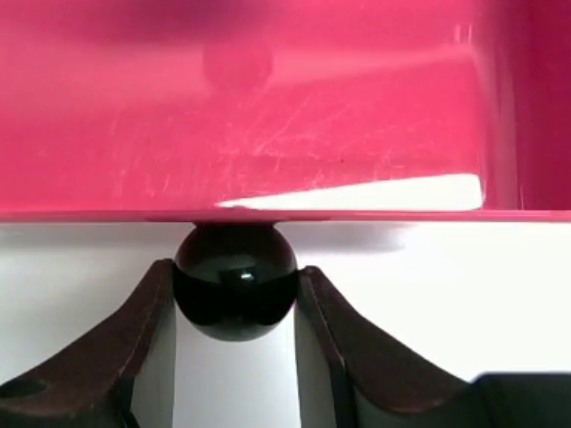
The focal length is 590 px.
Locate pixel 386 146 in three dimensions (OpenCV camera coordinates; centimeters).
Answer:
(2.8, -1.9, 16.6)

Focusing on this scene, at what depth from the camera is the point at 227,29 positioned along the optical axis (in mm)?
161

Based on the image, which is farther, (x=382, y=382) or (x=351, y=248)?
(x=351, y=248)

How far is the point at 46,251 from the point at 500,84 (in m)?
0.17

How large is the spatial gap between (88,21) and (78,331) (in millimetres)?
118

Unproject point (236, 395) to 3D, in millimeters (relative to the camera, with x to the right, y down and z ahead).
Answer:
(-18, 67, 218)

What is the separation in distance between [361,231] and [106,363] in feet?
0.52

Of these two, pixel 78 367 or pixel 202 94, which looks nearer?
pixel 78 367

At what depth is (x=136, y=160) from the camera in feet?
0.52

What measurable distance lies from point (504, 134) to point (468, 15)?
0.04 m

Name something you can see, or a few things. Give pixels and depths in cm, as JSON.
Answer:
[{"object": "pink drawer", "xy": [210, 99], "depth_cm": 16.0}]

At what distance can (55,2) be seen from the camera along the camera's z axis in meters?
0.15

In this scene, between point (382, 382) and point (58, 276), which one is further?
point (58, 276)

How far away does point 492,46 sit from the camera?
169mm

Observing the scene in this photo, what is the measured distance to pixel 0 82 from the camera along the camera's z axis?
152 mm

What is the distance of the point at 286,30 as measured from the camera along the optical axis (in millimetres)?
163

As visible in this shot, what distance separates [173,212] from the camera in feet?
0.46

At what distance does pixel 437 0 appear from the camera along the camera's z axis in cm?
16.8
